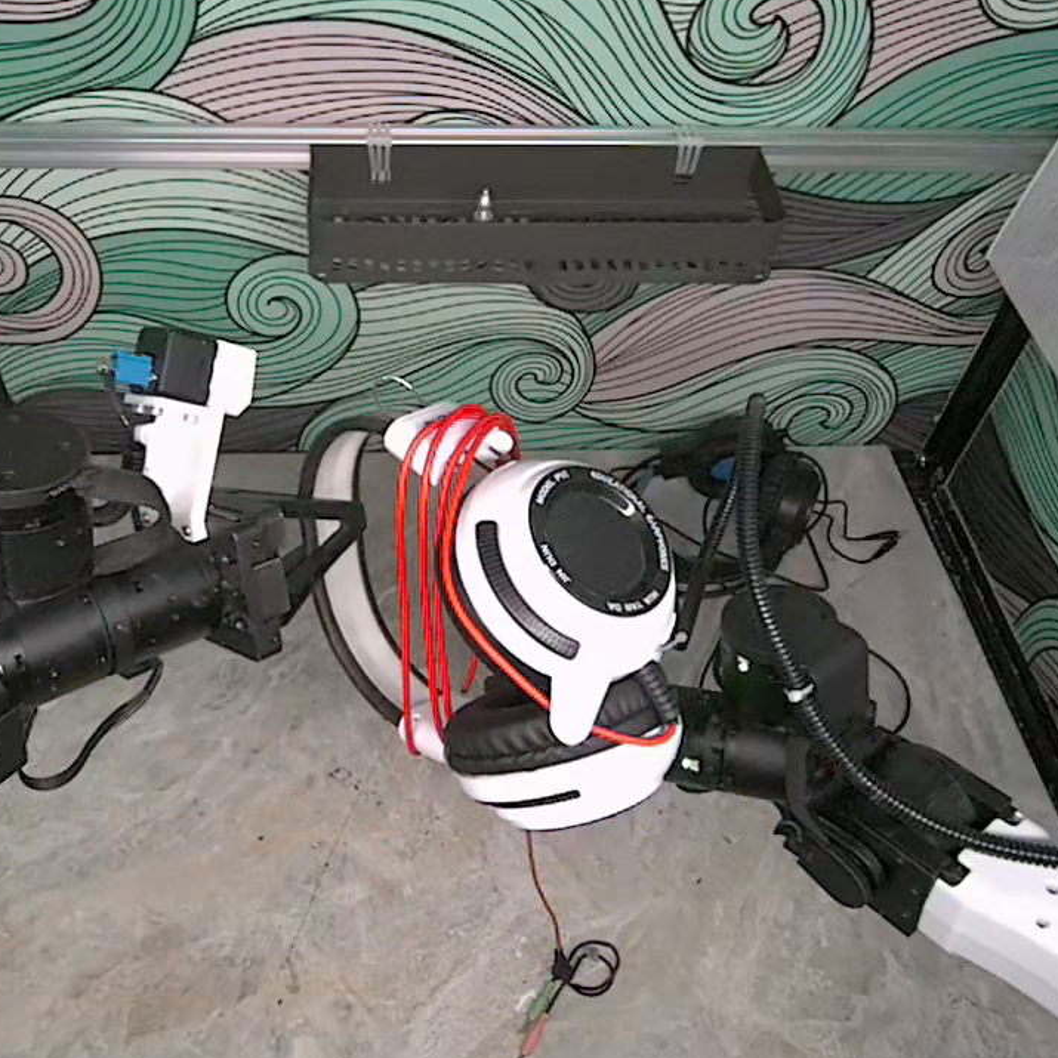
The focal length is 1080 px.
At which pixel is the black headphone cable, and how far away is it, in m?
(891, 539), 1.176 m
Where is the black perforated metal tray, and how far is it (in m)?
(604, 215), 0.989 m
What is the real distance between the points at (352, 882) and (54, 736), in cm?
32.3
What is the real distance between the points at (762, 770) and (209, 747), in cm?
56.2
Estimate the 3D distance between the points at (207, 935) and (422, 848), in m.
0.20
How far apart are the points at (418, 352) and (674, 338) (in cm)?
28.2
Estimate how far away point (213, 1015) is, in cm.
84.5
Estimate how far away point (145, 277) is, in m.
1.12
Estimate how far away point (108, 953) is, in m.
0.88
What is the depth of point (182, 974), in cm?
86.6
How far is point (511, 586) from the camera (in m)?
0.41
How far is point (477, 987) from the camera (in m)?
0.86
